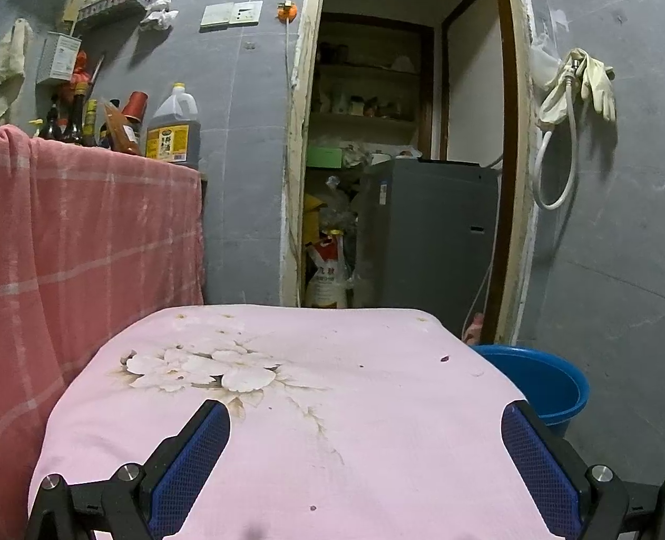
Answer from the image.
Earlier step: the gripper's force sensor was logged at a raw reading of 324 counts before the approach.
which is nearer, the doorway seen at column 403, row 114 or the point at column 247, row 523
The point at column 247, row 523.
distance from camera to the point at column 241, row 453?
Roughly 18.0 cm.
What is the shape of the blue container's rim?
Round
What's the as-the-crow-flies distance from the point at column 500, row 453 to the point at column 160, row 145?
Roughly 86.1 cm.
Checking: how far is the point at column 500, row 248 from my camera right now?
Roughly 100.4 cm.
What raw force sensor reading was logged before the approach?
324 counts
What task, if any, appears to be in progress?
No specific task is evident, as the open gripper is simply positioned over a cloth-covered surface.
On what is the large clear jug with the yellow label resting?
On the surface covered by the red cloth
